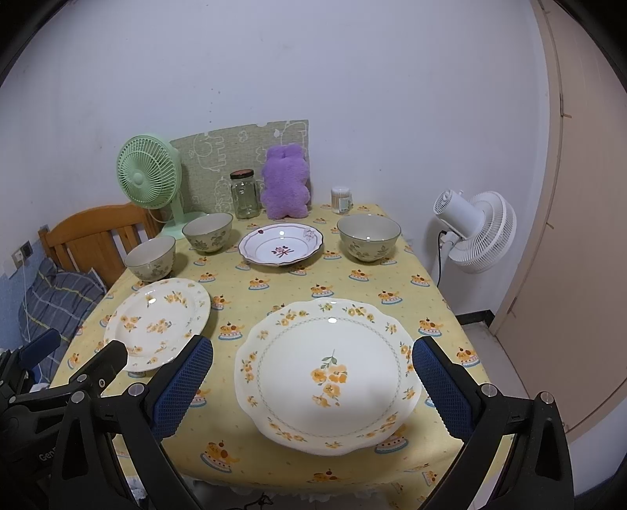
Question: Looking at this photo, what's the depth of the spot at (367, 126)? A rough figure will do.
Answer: 64 cm

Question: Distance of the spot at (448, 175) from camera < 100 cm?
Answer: yes

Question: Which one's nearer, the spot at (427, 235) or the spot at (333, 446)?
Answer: the spot at (333, 446)

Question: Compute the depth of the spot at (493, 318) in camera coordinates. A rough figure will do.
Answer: 111 cm

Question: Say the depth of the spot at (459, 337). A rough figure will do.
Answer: 30 cm

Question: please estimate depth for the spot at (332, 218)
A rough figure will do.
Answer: 67 cm

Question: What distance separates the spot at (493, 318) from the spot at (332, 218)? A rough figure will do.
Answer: 119 cm

